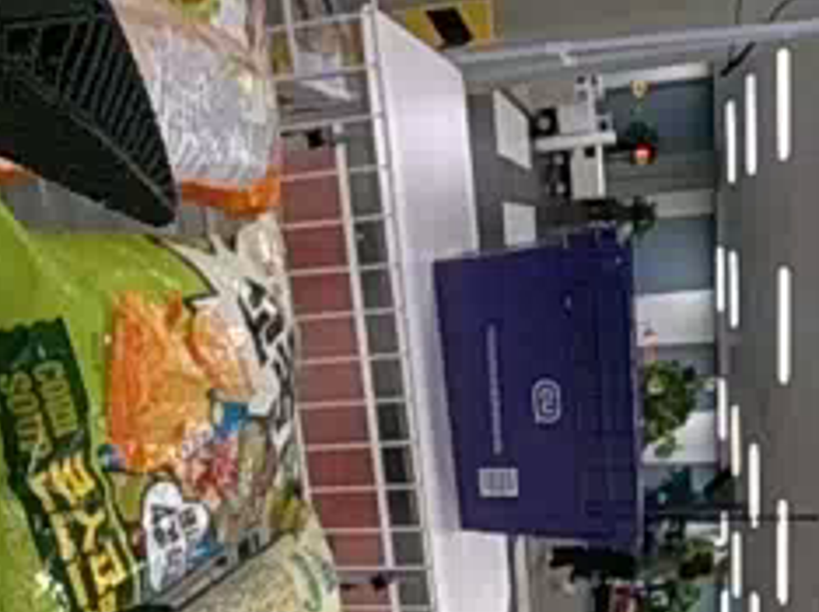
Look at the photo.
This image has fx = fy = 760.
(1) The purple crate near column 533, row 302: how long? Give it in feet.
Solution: 1.6
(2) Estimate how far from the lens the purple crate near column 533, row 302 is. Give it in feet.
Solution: 4.1
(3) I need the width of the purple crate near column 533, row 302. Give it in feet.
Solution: 1.1
